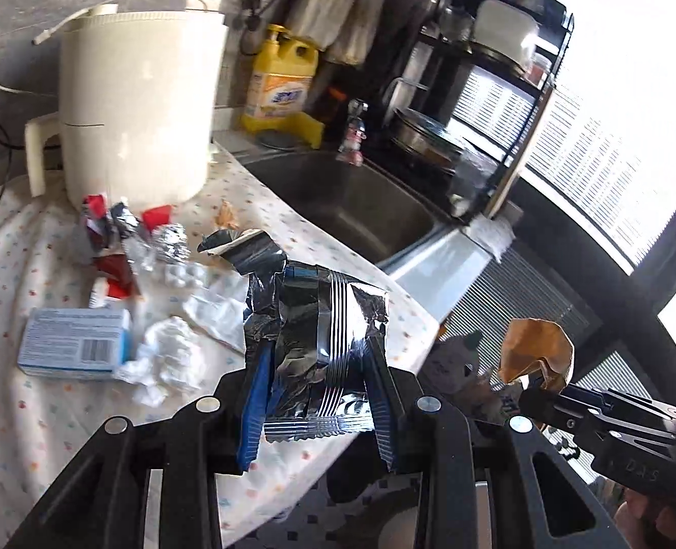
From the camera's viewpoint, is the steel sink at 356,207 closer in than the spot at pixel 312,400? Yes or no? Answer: No
